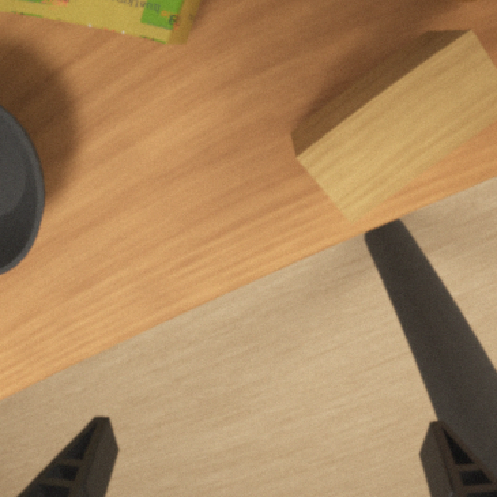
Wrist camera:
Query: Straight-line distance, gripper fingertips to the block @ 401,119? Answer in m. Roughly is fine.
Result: roughly 0.11 meters
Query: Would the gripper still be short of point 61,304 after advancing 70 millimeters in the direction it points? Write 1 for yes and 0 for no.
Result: 1
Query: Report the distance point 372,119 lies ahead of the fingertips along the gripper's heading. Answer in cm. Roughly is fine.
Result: roughly 6 centimeters
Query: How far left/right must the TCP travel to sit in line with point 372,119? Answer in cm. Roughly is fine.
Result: right by 3 centimeters
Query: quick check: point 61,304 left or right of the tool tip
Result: left
